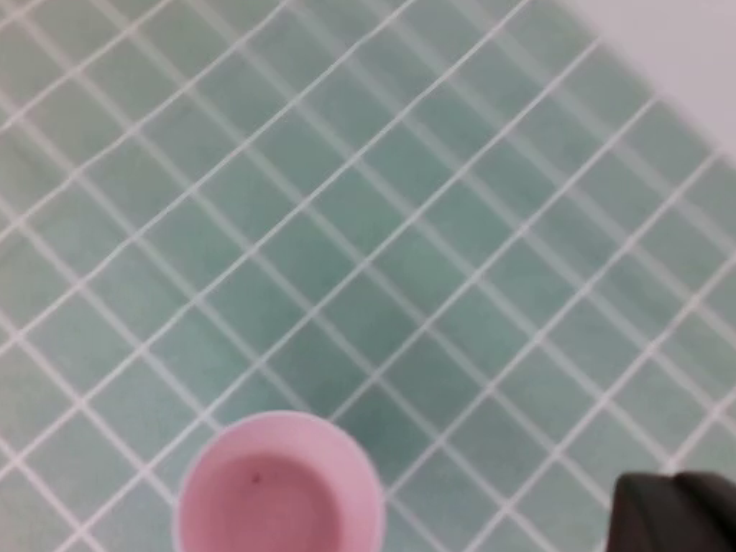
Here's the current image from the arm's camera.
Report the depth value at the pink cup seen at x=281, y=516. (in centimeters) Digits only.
40.6
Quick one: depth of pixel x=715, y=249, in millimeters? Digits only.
529
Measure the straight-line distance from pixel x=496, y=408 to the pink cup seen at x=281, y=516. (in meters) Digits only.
0.141
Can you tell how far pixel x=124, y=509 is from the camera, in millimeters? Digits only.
439
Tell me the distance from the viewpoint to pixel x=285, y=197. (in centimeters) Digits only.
50.1
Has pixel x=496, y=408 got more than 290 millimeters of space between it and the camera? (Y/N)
Y
